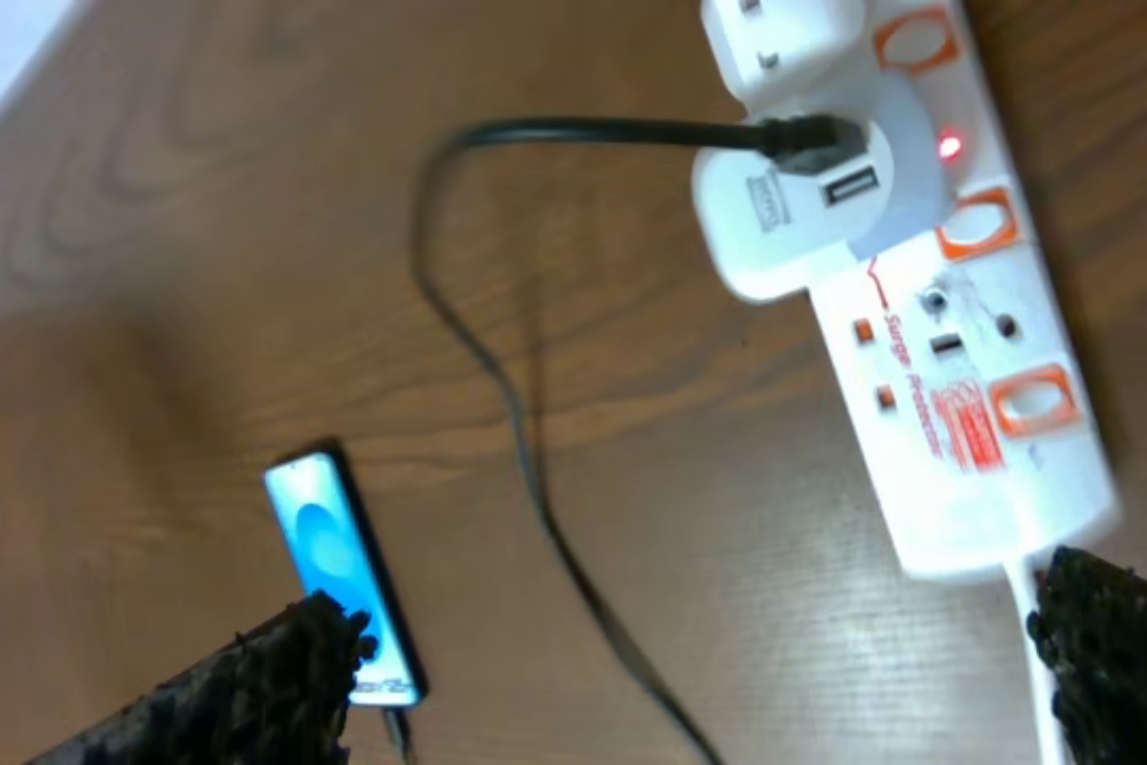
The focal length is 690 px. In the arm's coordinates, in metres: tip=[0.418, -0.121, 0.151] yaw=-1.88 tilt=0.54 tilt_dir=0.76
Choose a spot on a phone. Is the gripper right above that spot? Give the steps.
Phone: pixel (321, 517)
Going straight down, the gripper lands at: (879, 421)
Gap right in the image ≈ -0.315 m
Gap up in the image ≈ -0.099 m
Image right, in the arm's axes = (cos(yaw), sin(yaw)) = (cos(-1.88), sin(-1.88)) = (-0.304, -0.953)
Image up, in the arm's axes = (-sin(yaw), cos(yaw)) = (0.953, -0.304)
Move = gap right × image right + gap up × image up = -0.315 × (-0.304, -0.953) + (-0.099) × (0.953, -0.304) = (0.001, 0.330) m
New position = tip + move = (0.418, -0.121) + (0.001, 0.330) = (0.419, 0.209) m
Distance to move = √(0.001² + 0.330²) = 0.330 m
Lined up (within 0.02 m)? 0.330 ≥ 0.02, so no
